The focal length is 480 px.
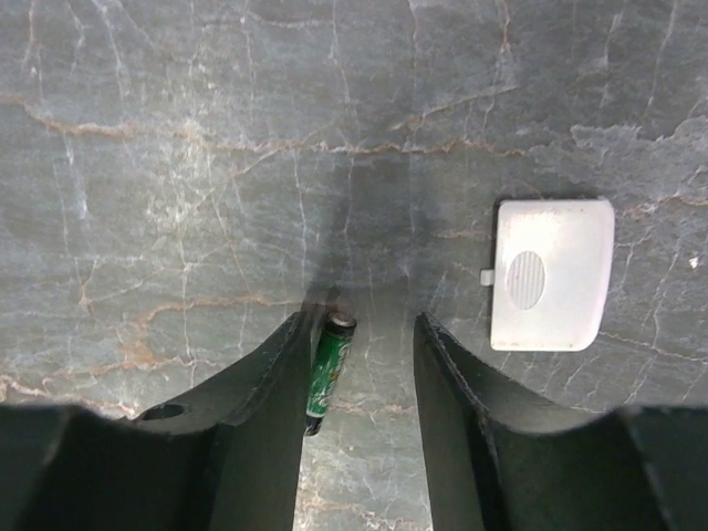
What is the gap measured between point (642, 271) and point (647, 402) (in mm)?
52

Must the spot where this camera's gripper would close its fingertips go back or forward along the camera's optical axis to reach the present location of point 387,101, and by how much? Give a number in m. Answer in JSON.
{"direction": "back", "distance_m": 0.018}

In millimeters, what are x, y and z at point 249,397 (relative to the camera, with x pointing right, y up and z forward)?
(-18, -23, 83)

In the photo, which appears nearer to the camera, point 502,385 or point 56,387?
point 502,385

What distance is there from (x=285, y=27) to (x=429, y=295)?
0.286ft

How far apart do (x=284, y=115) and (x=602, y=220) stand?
96 millimetres

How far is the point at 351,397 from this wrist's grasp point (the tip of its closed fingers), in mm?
32

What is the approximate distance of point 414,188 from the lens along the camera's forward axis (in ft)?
0.457

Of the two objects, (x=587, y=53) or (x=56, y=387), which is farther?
(x=56, y=387)

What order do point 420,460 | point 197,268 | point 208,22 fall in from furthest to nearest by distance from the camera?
point 420,460 > point 197,268 > point 208,22

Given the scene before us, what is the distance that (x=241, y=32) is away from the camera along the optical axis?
12.5 cm

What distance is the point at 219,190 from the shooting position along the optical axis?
0.456ft

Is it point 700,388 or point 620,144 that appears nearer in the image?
point 620,144

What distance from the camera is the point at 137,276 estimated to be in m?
0.148

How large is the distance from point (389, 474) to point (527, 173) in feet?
0.382

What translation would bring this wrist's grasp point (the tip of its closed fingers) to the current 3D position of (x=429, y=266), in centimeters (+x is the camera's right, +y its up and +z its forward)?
(2.1, 1.7, -0.2)

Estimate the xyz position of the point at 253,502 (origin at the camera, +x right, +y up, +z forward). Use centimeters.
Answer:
(-1.5, -3.5, 7.1)

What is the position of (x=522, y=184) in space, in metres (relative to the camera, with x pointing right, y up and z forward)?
(0.050, 0.024, 0.139)

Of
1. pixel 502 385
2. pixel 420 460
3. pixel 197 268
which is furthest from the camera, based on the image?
pixel 420 460

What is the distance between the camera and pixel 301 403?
119 mm

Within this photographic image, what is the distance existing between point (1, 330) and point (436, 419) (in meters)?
0.141

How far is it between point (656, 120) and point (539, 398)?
0.099 metres

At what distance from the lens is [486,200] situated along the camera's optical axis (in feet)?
0.462

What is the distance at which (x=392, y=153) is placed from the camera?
136mm

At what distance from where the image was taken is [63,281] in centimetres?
14.8

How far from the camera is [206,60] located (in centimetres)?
12.7

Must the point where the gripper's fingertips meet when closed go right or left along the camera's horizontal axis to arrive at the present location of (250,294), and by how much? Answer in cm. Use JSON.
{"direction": "left", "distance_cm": 3.5}
